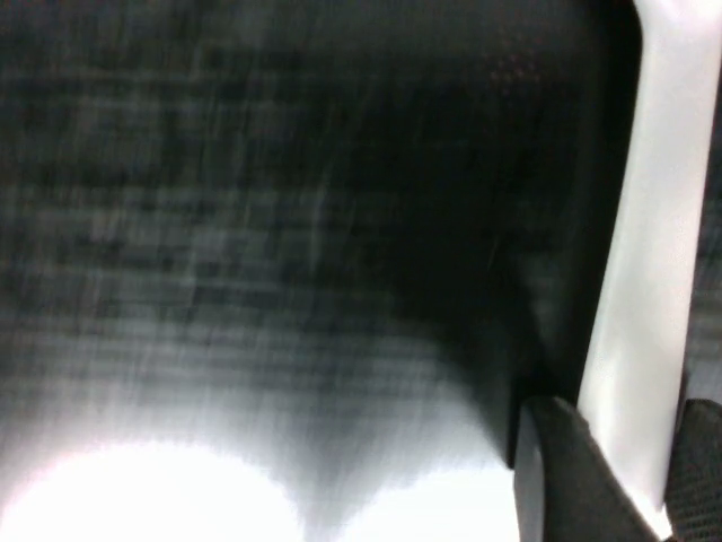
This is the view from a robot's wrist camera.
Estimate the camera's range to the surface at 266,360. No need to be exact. 12 centimeters
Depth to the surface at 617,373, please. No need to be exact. 11 centimeters
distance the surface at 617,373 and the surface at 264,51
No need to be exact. 8 centimeters
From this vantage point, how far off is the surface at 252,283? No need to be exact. 12 centimeters
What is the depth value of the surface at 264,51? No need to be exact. 11 centimeters
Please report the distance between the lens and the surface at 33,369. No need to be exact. 12 centimeters
